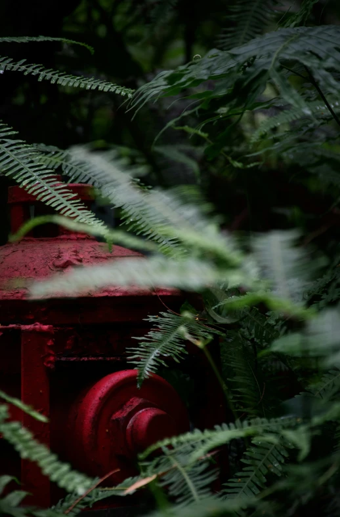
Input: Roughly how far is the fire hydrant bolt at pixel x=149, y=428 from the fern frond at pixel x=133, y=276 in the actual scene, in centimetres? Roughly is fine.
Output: 17 centimetres
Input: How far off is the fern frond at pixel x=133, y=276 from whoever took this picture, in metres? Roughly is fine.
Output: 0.67 metres
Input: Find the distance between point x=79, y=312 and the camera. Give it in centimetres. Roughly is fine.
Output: 80 centimetres
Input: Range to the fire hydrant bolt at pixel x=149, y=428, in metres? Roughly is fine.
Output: 0.75 metres
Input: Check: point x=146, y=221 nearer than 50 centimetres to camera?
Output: no
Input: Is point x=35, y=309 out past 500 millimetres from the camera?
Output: yes
